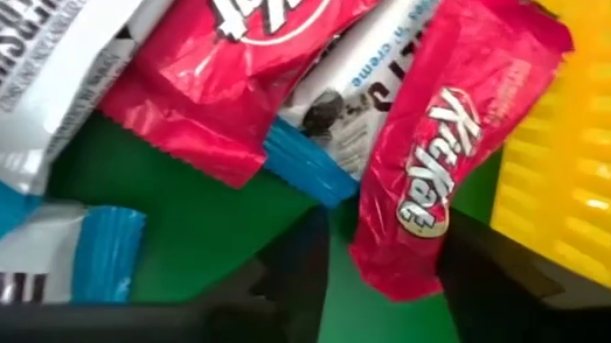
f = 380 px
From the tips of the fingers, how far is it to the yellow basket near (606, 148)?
5.9 cm.
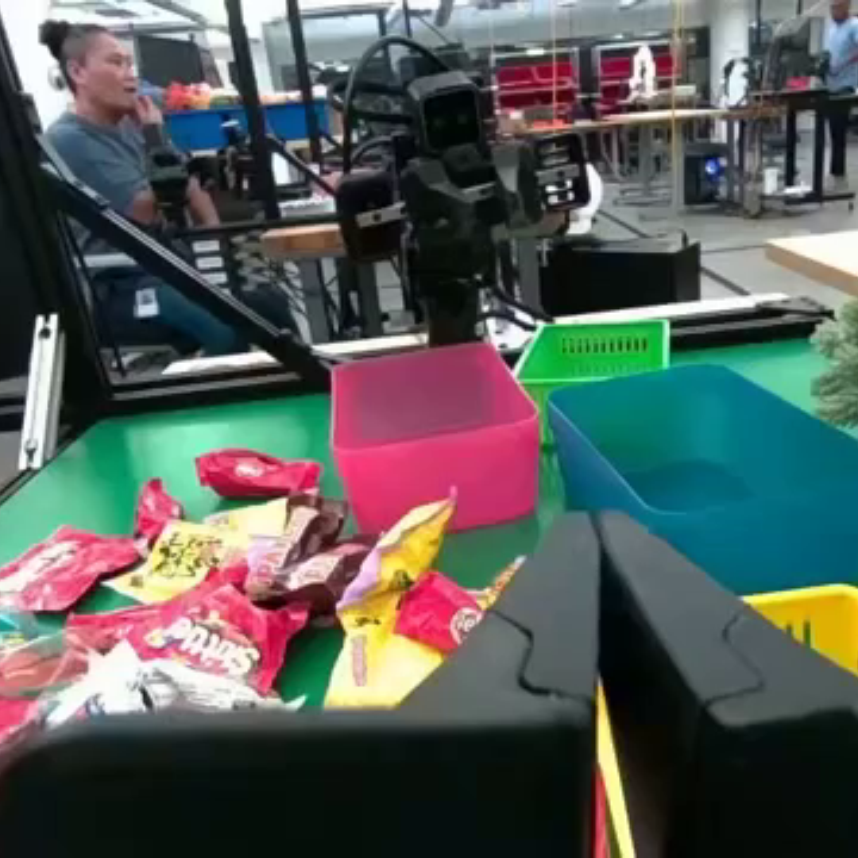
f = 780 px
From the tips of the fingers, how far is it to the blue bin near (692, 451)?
44.5 cm.
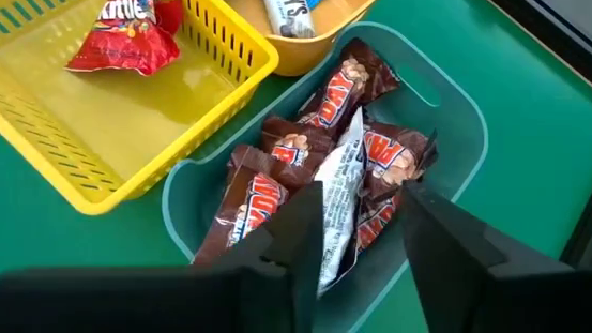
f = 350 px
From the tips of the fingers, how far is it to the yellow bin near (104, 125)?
17.6 cm.
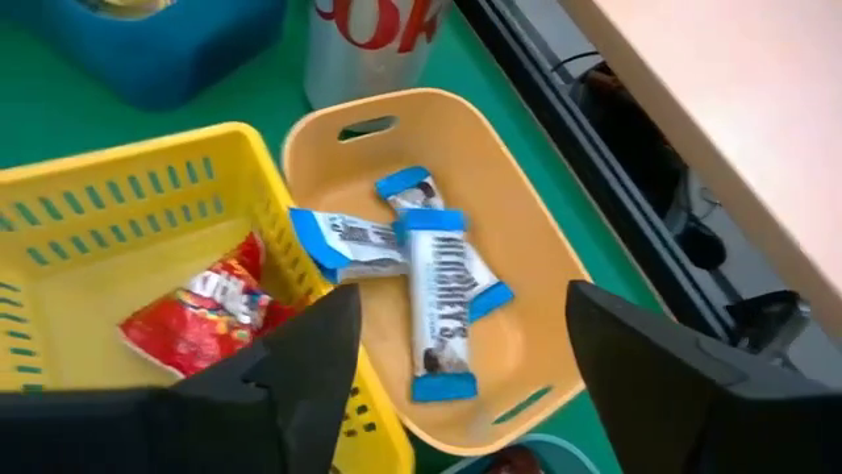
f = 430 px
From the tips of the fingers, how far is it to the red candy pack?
11.0 cm.
